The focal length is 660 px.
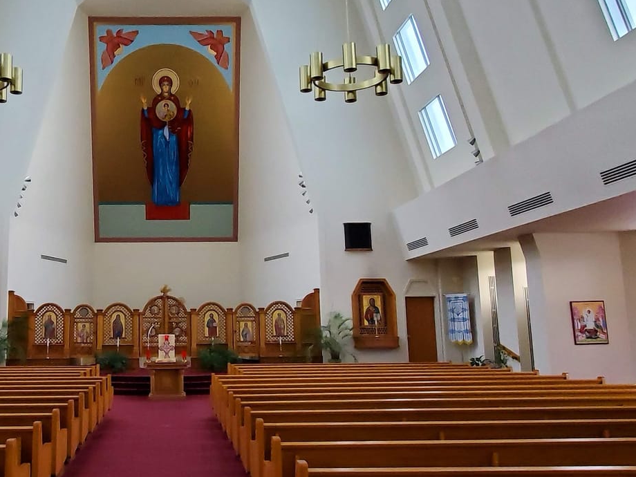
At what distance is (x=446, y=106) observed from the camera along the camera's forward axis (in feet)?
39.3

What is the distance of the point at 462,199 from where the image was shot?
11718mm

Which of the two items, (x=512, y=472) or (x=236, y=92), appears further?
(x=236, y=92)

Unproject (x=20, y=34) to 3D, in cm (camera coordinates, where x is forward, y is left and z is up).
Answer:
(1283, 625, 429)

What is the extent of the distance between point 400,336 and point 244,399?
929cm

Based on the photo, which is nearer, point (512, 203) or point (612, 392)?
point (612, 392)

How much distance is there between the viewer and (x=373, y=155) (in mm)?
14795

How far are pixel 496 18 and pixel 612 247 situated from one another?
4475 mm

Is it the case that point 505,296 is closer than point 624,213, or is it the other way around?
point 624,213

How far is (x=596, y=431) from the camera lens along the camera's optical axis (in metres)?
4.38

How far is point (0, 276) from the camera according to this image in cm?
1276

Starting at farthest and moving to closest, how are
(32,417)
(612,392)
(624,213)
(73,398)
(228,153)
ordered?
(228,153) → (624,213) → (612,392) → (73,398) → (32,417)

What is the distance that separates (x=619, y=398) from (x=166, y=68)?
47.4 ft

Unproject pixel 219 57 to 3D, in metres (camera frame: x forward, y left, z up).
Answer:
(17.41, 2.74, 4.87)

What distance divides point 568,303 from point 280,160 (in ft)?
24.7

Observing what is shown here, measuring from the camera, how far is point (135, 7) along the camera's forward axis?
53.0ft

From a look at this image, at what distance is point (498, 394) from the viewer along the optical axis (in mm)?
6172

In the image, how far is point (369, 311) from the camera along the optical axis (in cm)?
1447

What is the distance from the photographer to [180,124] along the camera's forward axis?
710 inches

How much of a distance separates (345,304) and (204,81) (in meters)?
7.54

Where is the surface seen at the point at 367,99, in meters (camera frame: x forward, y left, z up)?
(14.64, -0.91, 2.99)

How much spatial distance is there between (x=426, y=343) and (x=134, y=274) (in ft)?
27.5

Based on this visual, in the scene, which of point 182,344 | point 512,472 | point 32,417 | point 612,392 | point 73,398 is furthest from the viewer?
point 182,344
